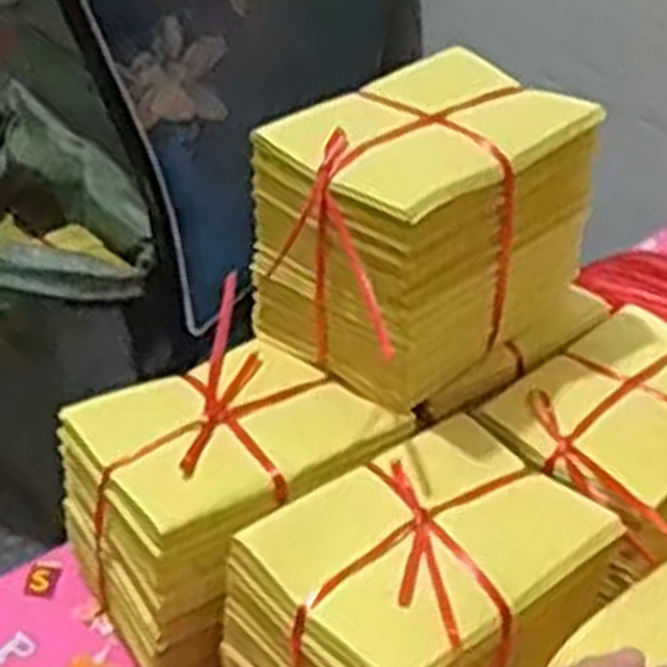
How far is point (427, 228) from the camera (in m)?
0.611
